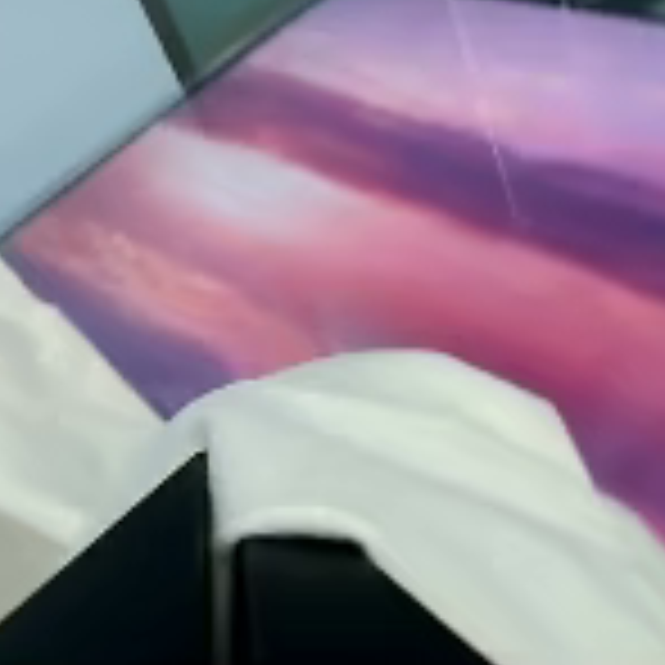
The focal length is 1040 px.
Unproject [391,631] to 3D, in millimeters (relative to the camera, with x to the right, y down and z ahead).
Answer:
(6, 31, 109)

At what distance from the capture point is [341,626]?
0.11 metres

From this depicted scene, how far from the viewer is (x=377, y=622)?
111 millimetres

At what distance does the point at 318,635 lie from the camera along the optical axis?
10.8 cm

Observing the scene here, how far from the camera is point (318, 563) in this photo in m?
0.12

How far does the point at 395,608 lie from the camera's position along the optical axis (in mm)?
115

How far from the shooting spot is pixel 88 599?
4.40 inches

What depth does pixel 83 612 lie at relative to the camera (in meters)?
0.11

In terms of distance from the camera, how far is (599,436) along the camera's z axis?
665mm

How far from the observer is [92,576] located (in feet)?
0.39
